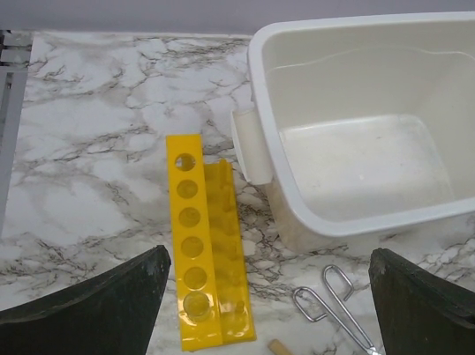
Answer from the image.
Is the yellow holed tube rack at <213, 292> less than 3.3 inches from the gripper's fingertips?
Answer:
No
